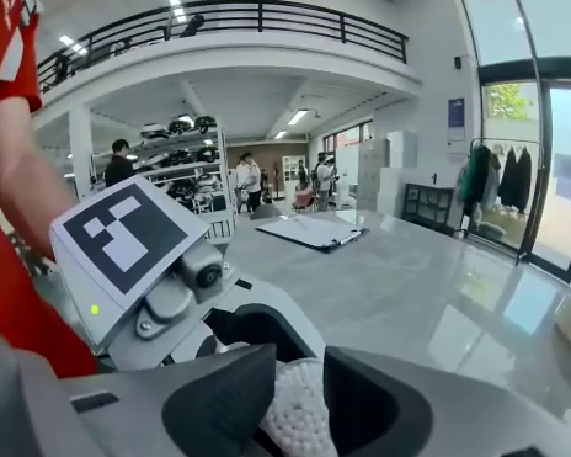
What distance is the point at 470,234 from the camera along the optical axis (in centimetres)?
186.6

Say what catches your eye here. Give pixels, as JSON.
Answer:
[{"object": "white swab heads", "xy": [302, 410]}]

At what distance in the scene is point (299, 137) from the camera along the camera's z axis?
16.685 ft

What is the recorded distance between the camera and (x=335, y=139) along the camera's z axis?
5.049 metres

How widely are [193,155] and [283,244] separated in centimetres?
229.2

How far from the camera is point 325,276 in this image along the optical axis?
0.966 feet

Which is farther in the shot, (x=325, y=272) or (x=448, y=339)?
(x=325, y=272)

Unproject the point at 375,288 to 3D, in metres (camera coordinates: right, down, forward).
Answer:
(0.136, 0.089, 0.249)

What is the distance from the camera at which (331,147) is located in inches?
201.26

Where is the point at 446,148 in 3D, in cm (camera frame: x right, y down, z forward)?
(219.5, -118.6, 198.4)

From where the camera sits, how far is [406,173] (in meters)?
2.565

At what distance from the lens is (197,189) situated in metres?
2.325

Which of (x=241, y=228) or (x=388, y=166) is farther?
(x=388, y=166)

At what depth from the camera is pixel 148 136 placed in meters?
1.799

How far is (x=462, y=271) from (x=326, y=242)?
297 millimetres

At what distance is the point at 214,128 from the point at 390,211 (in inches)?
109.25

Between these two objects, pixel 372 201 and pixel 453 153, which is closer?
pixel 453 153

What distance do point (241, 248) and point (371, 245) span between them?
311 mm
